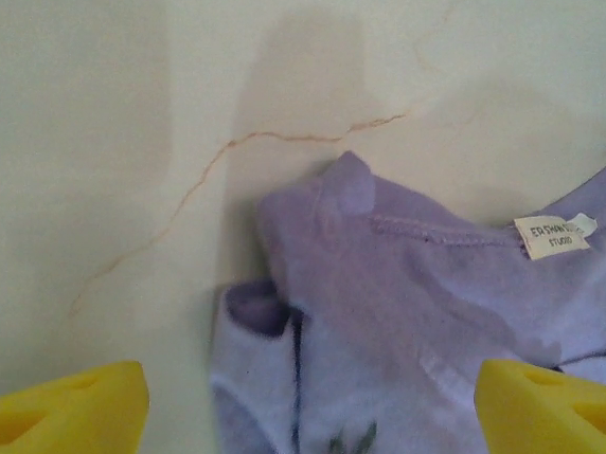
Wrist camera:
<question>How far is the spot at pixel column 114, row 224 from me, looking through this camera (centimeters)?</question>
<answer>11.1 cm</answer>
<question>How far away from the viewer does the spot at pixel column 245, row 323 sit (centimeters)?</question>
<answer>11.3 cm</answer>
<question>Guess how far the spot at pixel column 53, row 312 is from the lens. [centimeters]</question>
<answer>10.4 cm</answer>
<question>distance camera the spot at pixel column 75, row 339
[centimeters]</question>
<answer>10.6 cm</answer>
